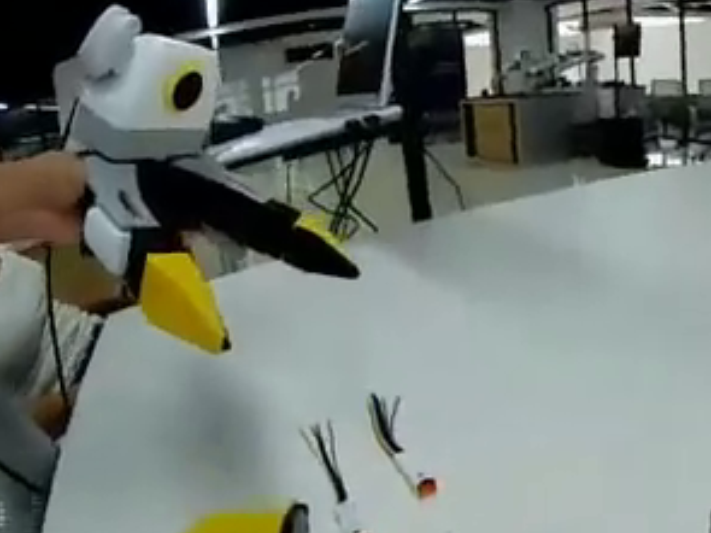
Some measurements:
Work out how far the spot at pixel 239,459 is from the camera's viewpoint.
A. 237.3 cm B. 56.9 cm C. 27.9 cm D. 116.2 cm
C
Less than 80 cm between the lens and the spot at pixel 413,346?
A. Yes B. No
A
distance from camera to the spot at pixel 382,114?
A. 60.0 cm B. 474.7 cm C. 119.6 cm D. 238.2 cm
A
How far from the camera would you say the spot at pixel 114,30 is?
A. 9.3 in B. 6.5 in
A
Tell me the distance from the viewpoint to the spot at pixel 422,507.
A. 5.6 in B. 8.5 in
B
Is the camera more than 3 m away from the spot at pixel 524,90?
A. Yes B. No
A
